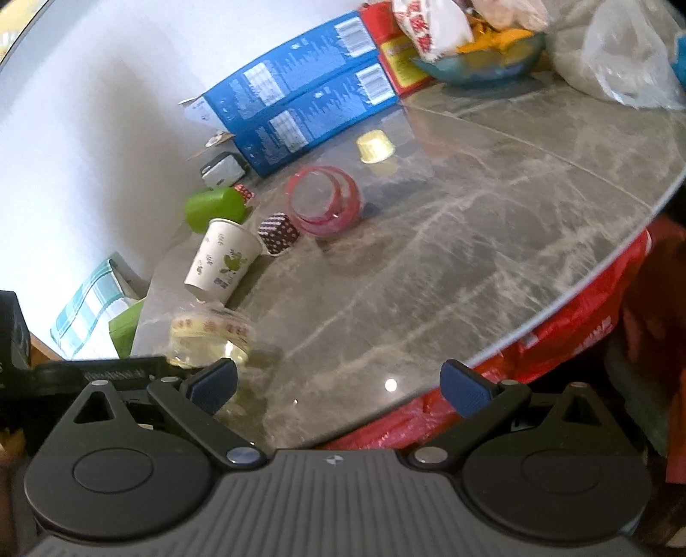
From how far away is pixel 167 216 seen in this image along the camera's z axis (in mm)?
825

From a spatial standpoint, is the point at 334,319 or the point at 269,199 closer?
the point at 334,319

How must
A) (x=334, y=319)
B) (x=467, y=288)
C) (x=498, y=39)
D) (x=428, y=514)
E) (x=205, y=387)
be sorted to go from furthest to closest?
(x=498, y=39) > (x=334, y=319) > (x=467, y=288) > (x=205, y=387) > (x=428, y=514)

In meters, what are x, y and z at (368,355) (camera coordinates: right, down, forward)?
(0.019, 0.047, 0.217)

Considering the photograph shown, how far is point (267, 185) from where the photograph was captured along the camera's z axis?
0.558 meters

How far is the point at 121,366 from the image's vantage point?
0.147 metres

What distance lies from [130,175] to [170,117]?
20.3 centimetres

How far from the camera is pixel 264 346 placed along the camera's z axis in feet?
0.903

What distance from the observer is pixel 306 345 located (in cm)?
25.1

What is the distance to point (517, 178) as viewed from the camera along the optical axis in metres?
0.254

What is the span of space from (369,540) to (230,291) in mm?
335

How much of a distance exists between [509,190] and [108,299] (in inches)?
40.02

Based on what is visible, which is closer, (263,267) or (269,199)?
(263,267)

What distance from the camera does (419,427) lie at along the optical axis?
7.33 inches

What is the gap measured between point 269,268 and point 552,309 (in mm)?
288

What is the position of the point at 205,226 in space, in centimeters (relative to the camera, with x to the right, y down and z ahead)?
(-22.7, -10.1, 49.7)

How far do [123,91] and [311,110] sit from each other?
558 mm

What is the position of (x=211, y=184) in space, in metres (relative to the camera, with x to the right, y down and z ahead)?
(-0.299, -0.236, 0.674)

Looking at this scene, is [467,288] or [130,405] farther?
[467,288]

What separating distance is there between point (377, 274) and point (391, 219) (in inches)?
2.82

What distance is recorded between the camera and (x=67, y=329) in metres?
0.821

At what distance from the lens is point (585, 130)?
0.802ft

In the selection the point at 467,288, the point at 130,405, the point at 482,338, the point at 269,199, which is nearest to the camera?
the point at 130,405
